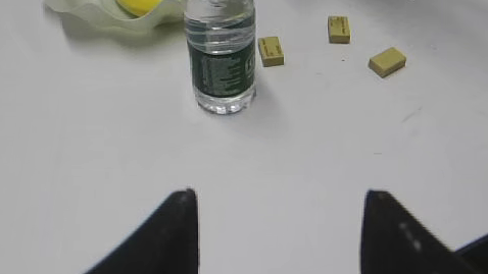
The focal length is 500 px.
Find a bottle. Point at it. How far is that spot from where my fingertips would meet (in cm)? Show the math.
Where the fingertips would meet: pixel (279, 239), depth ≈ 12.0 cm
Bottle: pixel (218, 15), depth ≈ 37.1 cm
Forward = object depth - fingertip depth = 37.1 - 12.0 = 25.1 cm
Right of the fingertips ≈ -3.9 cm
Down from the fingertips ≈ -9.2 cm
Straight-line distance = √(forward² + right² + down²) = √(25.1² + (-3.9)² + (-9.2)²) = 27.0 cm
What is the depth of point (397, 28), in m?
0.546
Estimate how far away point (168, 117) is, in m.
0.453
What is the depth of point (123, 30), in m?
0.517
